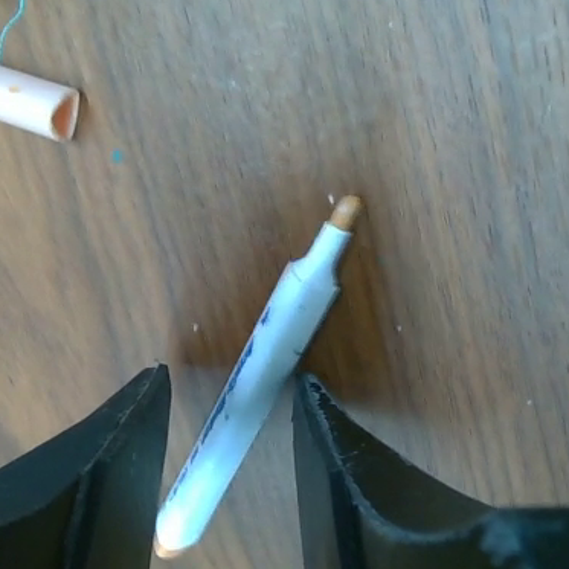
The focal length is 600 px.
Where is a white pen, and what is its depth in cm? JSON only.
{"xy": [305, 290], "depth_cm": 13.8}
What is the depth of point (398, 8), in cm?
12.1
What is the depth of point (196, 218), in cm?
14.5
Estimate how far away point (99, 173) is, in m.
0.15
